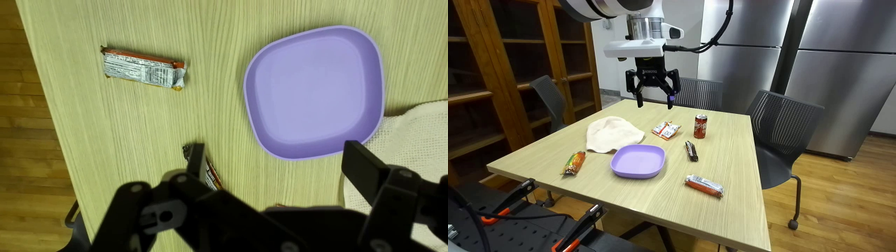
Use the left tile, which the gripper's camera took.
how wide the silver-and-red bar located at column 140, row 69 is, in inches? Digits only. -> 1.5
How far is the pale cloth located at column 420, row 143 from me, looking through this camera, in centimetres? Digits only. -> 39.6
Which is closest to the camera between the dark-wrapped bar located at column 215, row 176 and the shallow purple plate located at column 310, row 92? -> shallow purple plate
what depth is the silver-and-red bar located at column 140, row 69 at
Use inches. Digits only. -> 14.1
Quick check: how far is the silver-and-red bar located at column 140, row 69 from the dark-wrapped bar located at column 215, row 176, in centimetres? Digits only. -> 21.2
